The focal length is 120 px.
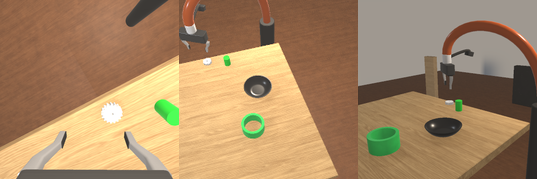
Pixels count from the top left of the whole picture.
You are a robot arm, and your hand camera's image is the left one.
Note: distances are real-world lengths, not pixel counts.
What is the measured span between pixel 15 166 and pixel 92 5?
1018 millimetres

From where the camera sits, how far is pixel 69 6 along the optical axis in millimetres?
895

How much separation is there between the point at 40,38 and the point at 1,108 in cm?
75.8

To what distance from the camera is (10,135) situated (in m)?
1.261

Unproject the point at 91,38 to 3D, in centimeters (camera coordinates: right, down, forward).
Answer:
(2.2, -41.1, 94.6)

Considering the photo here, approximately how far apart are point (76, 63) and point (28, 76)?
0.438 meters

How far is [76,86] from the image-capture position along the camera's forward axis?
42.03 inches

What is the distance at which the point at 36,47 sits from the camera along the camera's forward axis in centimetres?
99.6

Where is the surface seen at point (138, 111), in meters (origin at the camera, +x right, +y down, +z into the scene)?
(0.104, 0.047, 0.248)

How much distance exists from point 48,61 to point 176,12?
1062mm

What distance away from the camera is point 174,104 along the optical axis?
9.41 inches

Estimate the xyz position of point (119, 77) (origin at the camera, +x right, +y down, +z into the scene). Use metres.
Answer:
(0.260, -0.108, 1.021)

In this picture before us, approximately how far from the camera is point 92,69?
1.017 meters

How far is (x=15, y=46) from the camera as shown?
100.4 cm

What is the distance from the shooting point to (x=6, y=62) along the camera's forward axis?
104.6cm

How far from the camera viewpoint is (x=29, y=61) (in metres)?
1.032

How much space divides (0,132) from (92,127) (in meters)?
1.382
